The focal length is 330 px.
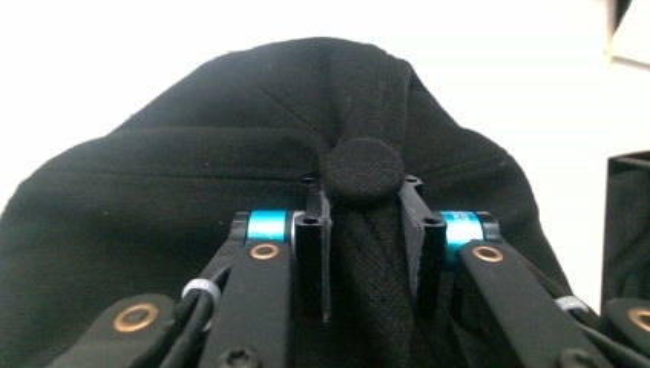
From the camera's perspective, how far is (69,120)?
0.226 meters

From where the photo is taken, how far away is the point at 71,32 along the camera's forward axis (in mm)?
260

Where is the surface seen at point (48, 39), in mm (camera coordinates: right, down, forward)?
(-217, -114, 259)

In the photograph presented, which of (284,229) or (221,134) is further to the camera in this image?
(221,134)

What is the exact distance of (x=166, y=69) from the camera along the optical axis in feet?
0.786

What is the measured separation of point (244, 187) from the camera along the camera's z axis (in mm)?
130

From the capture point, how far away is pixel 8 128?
22.6 cm

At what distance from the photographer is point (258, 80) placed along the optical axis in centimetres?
15.8

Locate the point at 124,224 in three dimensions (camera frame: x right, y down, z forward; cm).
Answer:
(-7.3, 1.5, 12.1)

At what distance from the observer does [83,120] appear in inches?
8.88

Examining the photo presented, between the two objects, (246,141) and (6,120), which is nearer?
(246,141)

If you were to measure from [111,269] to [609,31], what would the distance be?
12.97 inches

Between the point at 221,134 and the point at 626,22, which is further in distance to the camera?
the point at 626,22

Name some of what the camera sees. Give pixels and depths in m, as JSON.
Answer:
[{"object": "top button", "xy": [362, 169], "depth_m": 0.098}]

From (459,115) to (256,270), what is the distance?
0.186m

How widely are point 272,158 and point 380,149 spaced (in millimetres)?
50

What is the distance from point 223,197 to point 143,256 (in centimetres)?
3.6

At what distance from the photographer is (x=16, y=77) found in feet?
0.802
